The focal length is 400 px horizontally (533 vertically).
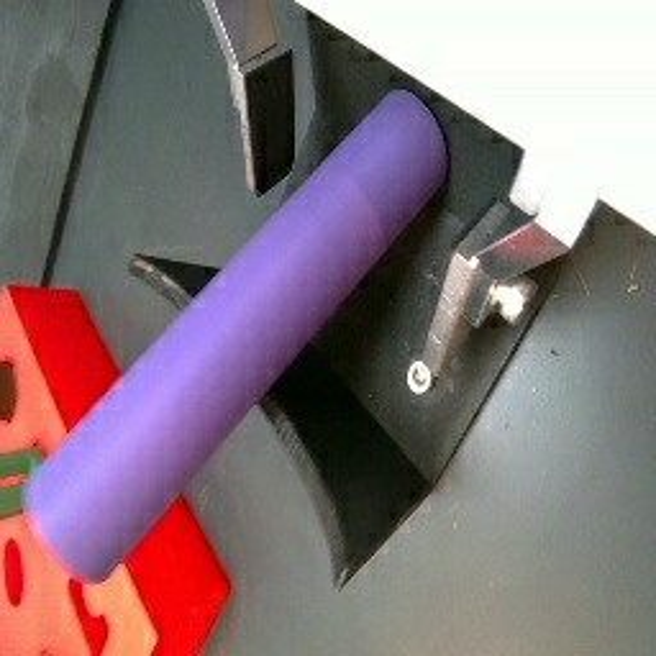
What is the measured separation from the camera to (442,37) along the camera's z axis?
0.071 m

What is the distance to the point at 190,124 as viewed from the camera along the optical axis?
0.831ft

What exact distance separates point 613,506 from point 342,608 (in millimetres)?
120

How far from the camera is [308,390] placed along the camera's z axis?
0.521 feet

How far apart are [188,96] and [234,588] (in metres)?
0.229

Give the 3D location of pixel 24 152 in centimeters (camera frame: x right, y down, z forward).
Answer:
(-23.5, -10.6, 31.5)

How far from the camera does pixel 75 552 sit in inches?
4.21

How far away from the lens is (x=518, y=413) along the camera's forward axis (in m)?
0.150

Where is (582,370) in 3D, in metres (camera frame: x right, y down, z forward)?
(0.092, 0.010, 0.139)

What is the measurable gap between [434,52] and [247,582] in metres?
0.219

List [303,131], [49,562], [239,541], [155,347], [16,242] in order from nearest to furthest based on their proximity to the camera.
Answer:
[155,347] → [303,131] → [239,541] → [49,562] → [16,242]

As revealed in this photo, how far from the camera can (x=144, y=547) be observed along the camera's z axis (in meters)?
0.219

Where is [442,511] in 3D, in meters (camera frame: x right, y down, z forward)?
(0.051, 0.056, 0.166)

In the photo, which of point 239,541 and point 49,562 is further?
point 49,562

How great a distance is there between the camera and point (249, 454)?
0.738 feet

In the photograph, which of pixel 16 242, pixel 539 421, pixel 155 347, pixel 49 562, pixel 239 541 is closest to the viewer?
pixel 155 347

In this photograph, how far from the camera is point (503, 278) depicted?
0.338 feet

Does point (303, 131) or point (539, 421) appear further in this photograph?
point (303, 131)

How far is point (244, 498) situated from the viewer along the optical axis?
0.227 meters

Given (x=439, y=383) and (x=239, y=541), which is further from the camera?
(x=239, y=541)

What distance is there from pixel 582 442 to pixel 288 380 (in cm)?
10.7

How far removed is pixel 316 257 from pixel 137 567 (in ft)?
0.550

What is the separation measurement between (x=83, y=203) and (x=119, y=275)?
0.071 m
